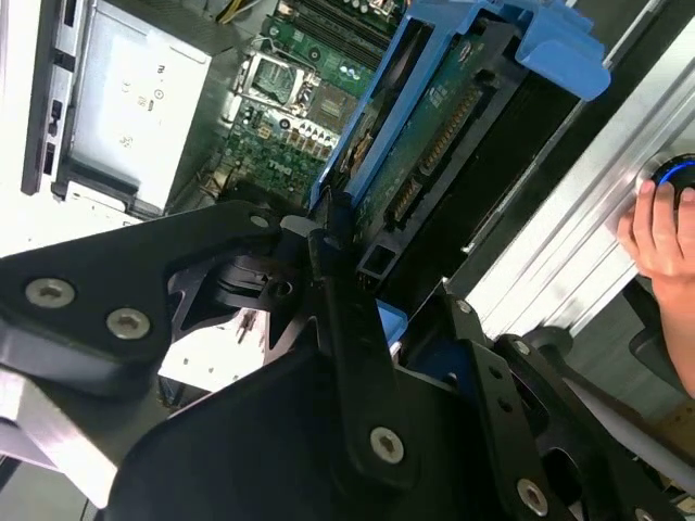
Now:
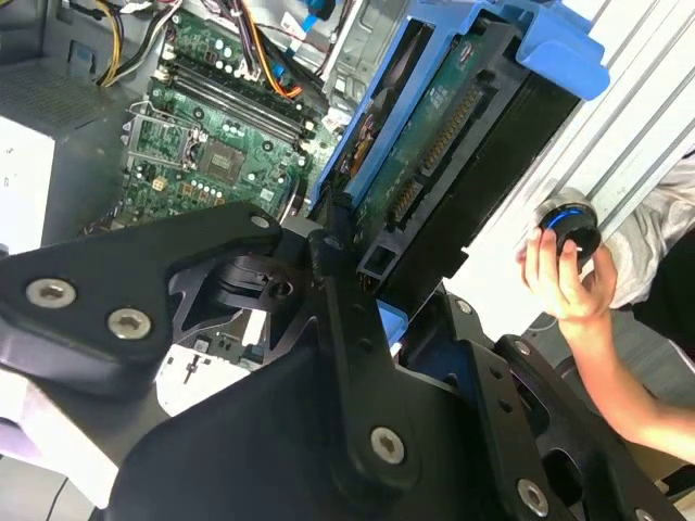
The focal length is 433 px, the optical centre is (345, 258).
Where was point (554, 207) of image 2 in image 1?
[668, 159]
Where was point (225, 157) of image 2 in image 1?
[336, 103]
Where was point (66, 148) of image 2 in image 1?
[210, 73]
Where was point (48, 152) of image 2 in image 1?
[201, 71]
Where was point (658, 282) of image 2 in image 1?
out of view
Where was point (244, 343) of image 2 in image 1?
hidden
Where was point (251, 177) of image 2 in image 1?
hidden
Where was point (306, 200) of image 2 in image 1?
hidden
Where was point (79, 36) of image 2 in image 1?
out of view
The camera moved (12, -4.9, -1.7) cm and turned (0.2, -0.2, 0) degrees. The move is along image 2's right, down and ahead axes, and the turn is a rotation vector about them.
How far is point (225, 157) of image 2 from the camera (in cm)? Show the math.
Same point in image 1: (336, 103)
Lens distortion: small
Without the rotation = (336, 103) rotated by (-0.2, 0.2, 0) degrees = (338, 105)
Disparity in x = 338 - 225 = 113 px
Pixels from centre = 338 - 345 = -7 px
Depth = (focal length × move right - pixels from centre × move ahead) / disparity = (433 × 12 - (-7) × (-1.7)) / 113 = (5196 - 11.9) / 113 = 5184.1 / 113 = 45.9 cm
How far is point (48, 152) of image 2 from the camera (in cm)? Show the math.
Same point in image 1: (201, 71)
Lens distortion: small
Without the rotation = (201, 71) rotated by (-0.2, 0.2, 0) degrees = (203, 73)
Disparity in x = 203 - 48 = 155 px
Pixels from centre = 203 - 345 = -142 px
Depth = (focal length × move right - pixels from centre × move ahead) / disparity = (433 × 12 - (-142) × (-1.7)) / 155 = (5196 - 241.4) / 155 = 4954.6 / 155 = 32.0 cm
